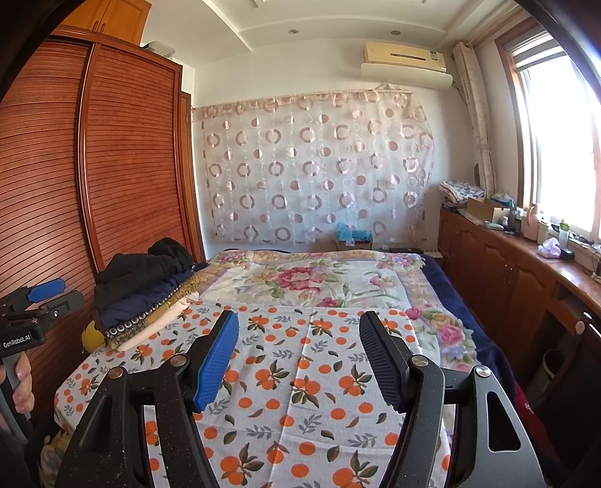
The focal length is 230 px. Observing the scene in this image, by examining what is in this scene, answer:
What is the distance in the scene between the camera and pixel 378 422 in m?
0.280

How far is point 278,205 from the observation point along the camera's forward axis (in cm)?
228.1

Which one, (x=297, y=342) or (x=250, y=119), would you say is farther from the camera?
(x=250, y=119)

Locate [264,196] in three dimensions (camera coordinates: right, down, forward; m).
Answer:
(-0.386, -0.566, 2.268)

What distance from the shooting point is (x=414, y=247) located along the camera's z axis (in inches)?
85.12

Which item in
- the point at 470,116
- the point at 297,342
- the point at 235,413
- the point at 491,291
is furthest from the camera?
the point at 470,116

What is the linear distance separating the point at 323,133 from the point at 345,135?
21.0cm

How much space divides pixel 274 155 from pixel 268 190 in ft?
1.143

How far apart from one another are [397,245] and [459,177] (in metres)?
0.977

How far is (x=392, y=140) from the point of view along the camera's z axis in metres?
1.893

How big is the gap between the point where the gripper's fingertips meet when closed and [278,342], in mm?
404

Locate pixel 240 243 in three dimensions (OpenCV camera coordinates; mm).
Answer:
(-681, -102, 2490)

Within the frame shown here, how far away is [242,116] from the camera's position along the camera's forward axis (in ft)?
6.549

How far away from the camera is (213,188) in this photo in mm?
2299

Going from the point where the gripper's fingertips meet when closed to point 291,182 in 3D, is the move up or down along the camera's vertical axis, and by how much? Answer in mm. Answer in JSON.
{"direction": "up", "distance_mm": 713}

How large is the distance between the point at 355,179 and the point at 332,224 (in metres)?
0.489

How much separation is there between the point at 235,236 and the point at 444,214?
2192 mm

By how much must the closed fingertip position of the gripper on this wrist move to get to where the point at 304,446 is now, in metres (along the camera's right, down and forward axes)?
(0.000, 0.242, 0.124)

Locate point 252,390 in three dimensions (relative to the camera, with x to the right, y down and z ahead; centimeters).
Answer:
(-9.0, 24.4, 36.0)

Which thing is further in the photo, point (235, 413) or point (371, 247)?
point (371, 247)

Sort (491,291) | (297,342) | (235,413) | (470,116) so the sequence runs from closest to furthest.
(235,413)
(297,342)
(491,291)
(470,116)

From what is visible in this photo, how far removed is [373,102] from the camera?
179.0cm

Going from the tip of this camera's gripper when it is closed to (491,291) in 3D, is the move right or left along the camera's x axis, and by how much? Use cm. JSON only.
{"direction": "right", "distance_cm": 135.0}

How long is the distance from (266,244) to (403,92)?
2.102 metres

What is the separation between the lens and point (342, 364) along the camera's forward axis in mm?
416

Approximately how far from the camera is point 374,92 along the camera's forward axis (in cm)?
175.3
